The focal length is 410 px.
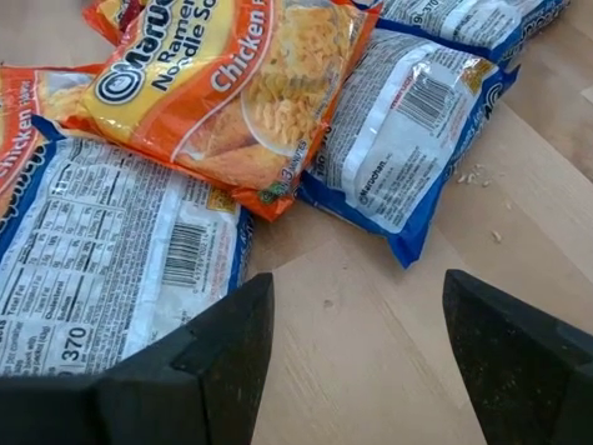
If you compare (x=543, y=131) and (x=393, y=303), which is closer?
(x=393, y=303)

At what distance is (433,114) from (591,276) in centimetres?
11.3

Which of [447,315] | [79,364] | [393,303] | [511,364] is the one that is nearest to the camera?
[511,364]

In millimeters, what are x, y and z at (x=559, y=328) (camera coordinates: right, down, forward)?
(47, 19, 68)

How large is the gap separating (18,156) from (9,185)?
0.69 inches

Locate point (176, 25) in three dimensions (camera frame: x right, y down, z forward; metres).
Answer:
(-0.059, -0.097, 0.202)

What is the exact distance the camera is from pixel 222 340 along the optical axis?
6.8 centimetres

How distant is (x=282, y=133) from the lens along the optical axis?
0.20m

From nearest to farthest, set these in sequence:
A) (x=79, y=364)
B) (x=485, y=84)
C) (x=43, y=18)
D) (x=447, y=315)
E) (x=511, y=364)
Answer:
(x=511, y=364) → (x=447, y=315) → (x=79, y=364) → (x=485, y=84) → (x=43, y=18)

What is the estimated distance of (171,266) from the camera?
18.0cm

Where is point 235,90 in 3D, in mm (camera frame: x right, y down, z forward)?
(-29, -63, 195)

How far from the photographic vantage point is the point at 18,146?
0.22 metres

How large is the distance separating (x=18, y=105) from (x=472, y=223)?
0.851 feet

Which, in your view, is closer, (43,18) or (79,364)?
(79,364)

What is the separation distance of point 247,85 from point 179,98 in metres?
0.03

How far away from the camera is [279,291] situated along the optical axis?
20.4 centimetres

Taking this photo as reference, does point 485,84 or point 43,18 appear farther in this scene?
point 43,18

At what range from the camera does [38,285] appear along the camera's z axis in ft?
0.55

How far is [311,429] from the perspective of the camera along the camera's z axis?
0.17 meters

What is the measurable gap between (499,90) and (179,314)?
216mm

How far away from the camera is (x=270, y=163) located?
0.20m

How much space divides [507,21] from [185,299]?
9.69 inches

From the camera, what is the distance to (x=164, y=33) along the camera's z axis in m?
0.20
